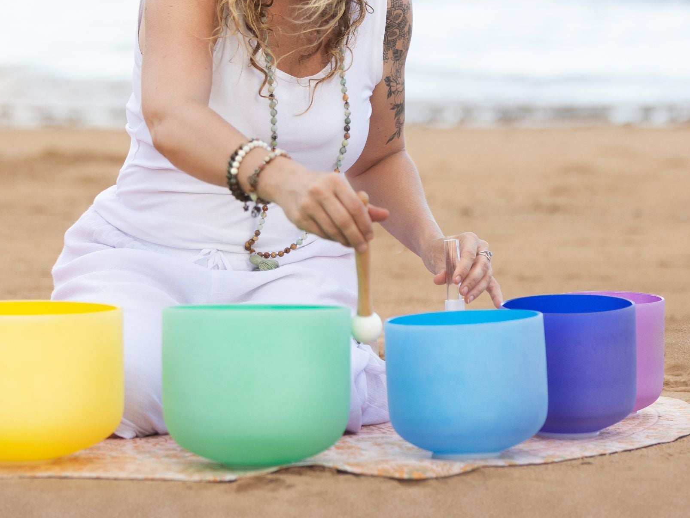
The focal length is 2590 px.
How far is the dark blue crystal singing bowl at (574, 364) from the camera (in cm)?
489.5
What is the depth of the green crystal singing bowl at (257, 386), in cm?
429.3
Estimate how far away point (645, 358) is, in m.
5.398
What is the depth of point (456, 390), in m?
4.484
